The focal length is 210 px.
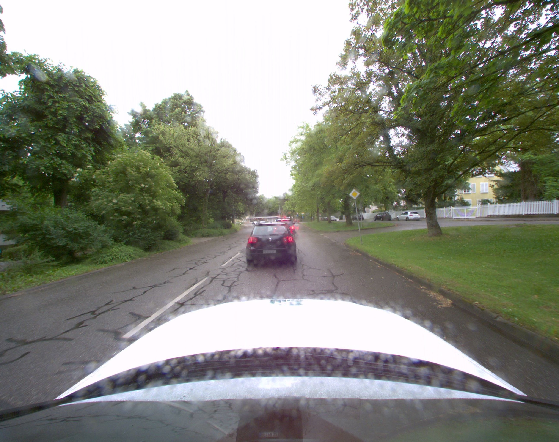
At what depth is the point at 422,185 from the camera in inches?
448

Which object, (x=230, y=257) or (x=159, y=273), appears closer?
(x=159, y=273)

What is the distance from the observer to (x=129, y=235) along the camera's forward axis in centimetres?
1062

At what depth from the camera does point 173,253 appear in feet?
37.2

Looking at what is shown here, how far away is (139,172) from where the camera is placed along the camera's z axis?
12.0 meters

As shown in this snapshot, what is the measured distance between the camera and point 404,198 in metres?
42.1

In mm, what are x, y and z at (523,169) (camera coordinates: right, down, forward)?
(25624, -5297, 22294)

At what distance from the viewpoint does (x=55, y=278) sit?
6.64 metres

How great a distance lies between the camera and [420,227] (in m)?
17.4

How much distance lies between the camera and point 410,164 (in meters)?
11.5

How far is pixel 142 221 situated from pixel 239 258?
20.7ft

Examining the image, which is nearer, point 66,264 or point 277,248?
point 277,248

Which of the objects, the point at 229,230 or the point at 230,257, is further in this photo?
the point at 229,230

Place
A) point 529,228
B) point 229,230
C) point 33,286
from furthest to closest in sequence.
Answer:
point 229,230, point 529,228, point 33,286

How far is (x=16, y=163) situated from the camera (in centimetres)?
1199

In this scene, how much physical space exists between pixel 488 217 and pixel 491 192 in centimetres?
2254

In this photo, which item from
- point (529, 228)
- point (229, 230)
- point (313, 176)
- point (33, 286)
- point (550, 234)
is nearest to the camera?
point (33, 286)

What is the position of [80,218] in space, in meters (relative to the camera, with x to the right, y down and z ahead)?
(-9.02, -0.05, 9.31)

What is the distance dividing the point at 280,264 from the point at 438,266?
443 centimetres

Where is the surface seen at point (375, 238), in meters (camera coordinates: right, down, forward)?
(5.66, 1.12, 12.85)

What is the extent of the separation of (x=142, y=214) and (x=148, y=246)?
1802mm

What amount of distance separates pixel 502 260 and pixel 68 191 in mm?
20533

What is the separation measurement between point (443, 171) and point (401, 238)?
395 cm
